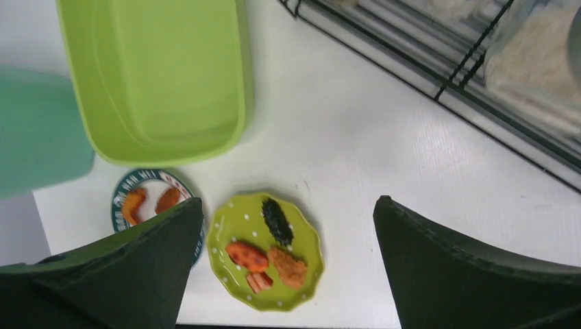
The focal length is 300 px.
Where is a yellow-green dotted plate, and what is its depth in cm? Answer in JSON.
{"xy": [238, 225], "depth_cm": 47.4}
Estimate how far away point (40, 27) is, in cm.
54.9
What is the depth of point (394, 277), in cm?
12.1
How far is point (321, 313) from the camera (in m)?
0.46
